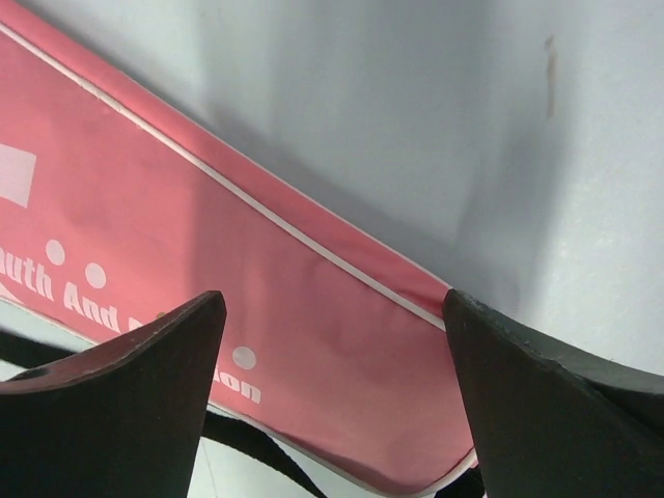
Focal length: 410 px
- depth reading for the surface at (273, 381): 7in
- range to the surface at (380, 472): 7in
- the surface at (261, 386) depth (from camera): 7in
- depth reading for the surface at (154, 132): 7in
